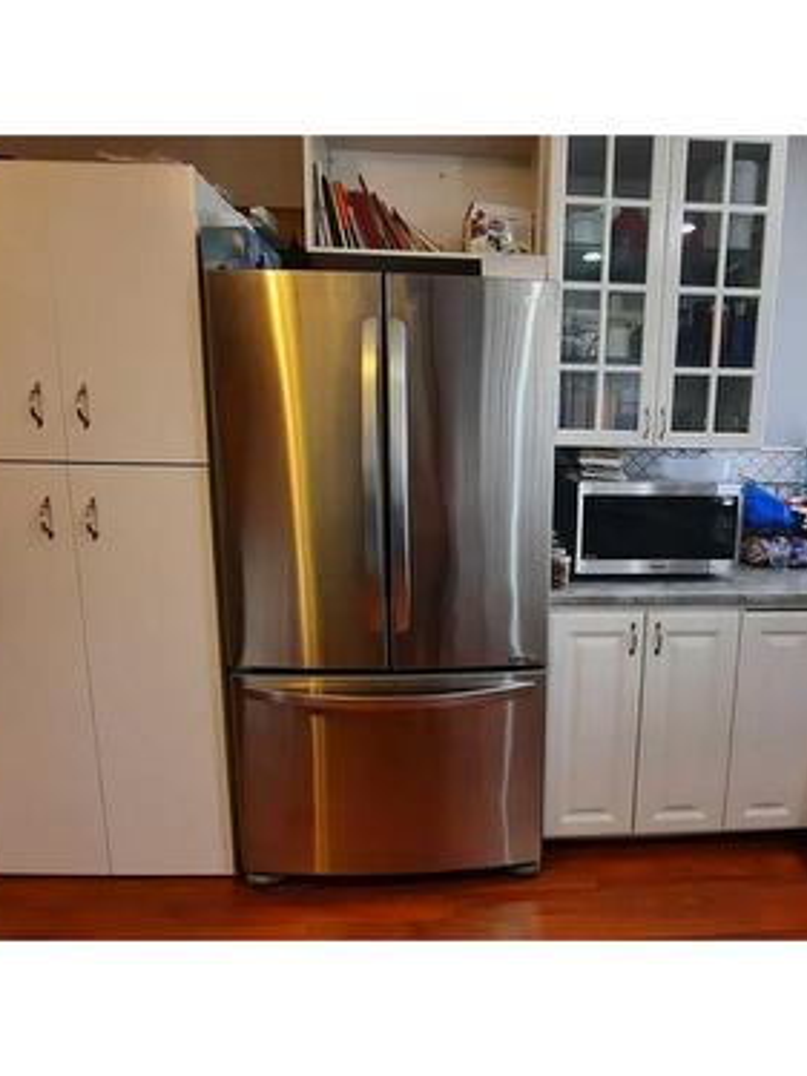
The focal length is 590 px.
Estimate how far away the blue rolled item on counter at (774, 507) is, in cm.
219.9
